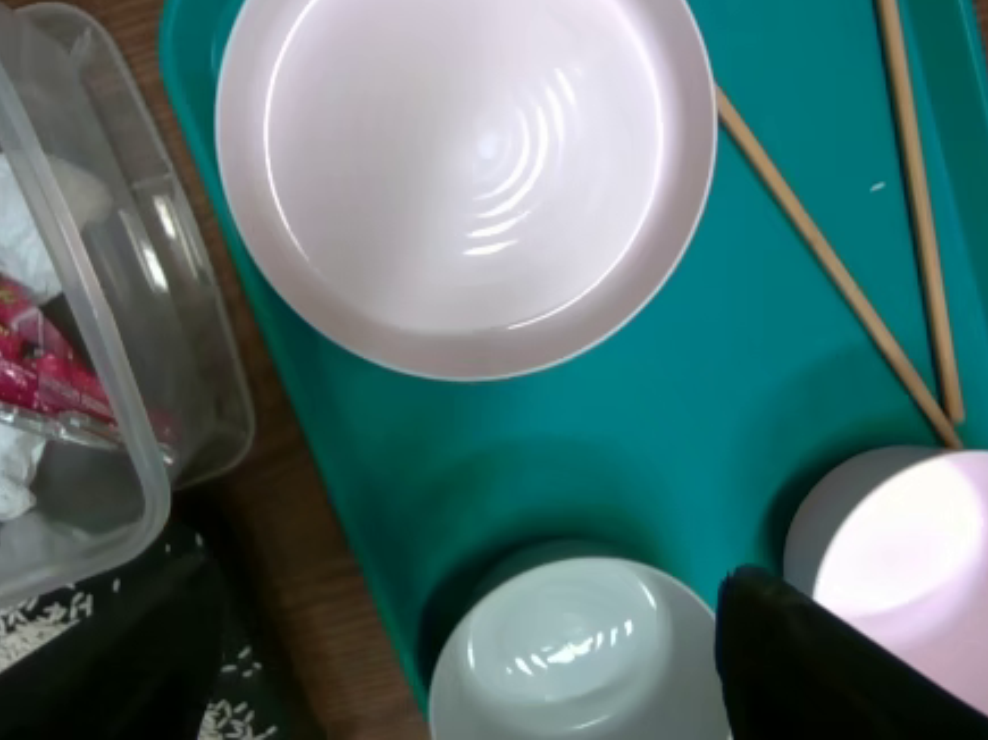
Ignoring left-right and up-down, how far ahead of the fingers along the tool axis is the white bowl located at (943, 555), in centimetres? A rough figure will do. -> Something like 18 centimetres.
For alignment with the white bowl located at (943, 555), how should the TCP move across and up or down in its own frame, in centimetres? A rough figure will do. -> It's 21 centimetres to the right and 16 centimetres down.
